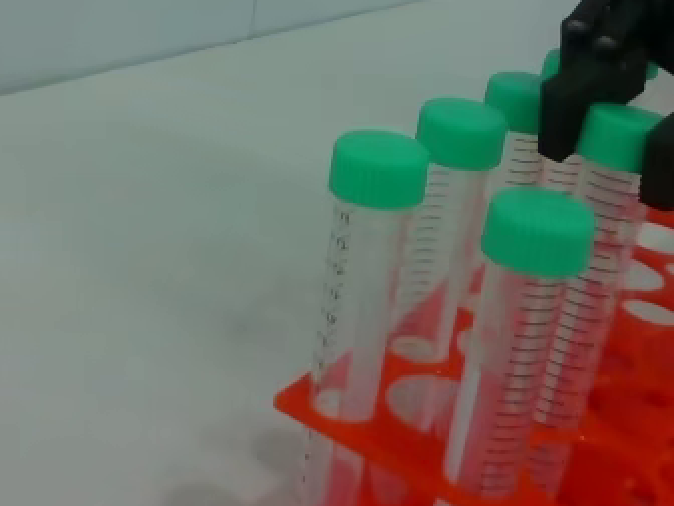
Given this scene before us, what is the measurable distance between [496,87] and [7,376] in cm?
17.2

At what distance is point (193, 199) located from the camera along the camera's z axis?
507mm

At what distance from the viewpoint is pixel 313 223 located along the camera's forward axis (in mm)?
507

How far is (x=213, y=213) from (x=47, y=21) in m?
0.15

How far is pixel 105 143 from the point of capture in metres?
0.54

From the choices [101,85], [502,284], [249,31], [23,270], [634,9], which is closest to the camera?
[502,284]

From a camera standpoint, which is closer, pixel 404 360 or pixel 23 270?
pixel 404 360

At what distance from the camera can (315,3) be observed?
2.481 feet

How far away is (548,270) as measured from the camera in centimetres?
24.6

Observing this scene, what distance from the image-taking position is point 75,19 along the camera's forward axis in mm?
595

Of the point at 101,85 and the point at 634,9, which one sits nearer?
the point at 634,9

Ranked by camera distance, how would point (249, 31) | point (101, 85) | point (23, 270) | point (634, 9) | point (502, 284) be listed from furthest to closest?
point (249, 31) → point (101, 85) → point (23, 270) → point (634, 9) → point (502, 284)

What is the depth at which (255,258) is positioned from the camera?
47.1 centimetres

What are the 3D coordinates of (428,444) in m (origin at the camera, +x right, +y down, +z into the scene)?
(0.021, 0.044, 0.287)

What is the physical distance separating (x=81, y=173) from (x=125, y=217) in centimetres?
4.3

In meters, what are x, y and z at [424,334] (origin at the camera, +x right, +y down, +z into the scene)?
(0.022, 0.020, 0.311)

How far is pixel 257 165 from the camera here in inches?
21.71

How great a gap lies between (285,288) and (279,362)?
0.05 meters

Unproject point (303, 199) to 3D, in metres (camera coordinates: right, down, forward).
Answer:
(-0.014, -0.023, 0.526)

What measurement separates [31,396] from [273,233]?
151 millimetres

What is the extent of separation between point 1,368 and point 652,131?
20.9 cm

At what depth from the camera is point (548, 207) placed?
248 mm

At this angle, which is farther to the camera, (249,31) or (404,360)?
(249,31)
